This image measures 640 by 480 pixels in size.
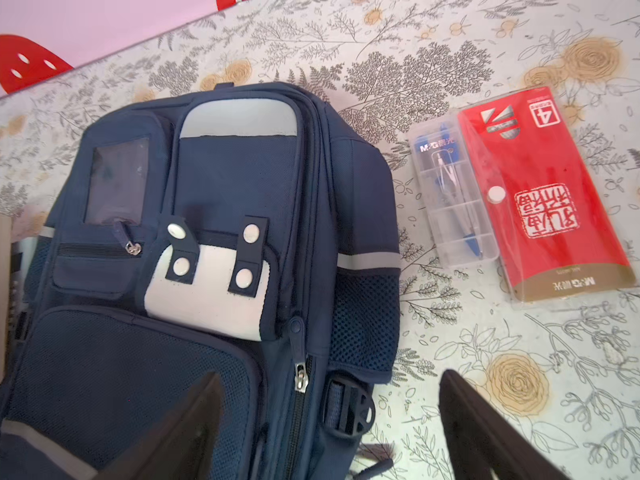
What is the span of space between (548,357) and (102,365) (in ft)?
1.100

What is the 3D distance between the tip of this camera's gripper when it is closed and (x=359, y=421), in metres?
0.105

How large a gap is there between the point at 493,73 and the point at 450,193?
12.7 cm

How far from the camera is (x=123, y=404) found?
0.208 meters

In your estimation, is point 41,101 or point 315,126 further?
point 41,101

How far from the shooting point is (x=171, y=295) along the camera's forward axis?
21.8 centimetres

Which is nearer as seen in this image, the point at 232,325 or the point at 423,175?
the point at 232,325

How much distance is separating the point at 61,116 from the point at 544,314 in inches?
25.73

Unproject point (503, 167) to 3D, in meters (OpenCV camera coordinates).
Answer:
(0.152, -0.057, 0.216)

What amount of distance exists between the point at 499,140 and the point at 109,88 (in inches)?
20.52

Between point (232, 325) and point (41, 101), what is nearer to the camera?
point (232, 325)

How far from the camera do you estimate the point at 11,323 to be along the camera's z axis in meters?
0.315

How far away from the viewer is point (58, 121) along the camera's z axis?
0.427 meters

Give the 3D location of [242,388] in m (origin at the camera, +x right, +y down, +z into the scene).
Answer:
(-0.050, 0.091, 0.181)

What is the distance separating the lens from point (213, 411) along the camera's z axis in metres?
0.092

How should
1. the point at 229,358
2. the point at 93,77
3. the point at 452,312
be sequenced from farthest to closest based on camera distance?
the point at 93,77, the point at 452,312, the point at 229,358

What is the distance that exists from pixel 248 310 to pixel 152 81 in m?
0.369

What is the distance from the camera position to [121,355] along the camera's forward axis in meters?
0.215

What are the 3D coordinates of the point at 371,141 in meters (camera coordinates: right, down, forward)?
(0.052, -0.093, 0.266)

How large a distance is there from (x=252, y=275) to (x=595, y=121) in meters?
0.302

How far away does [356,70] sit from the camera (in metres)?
0.291

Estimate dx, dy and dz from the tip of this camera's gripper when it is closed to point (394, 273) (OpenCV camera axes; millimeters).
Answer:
(49, -27, 91)

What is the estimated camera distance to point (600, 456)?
0.168 m

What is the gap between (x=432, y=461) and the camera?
194mm

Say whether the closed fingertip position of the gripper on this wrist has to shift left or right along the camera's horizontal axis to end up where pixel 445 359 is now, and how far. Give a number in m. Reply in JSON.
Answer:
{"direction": "right", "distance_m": 0.094}

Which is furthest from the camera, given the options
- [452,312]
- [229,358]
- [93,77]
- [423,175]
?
[93,77]

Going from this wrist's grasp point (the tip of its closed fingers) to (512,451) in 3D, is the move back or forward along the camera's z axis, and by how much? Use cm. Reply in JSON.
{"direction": "back", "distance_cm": 3.6}
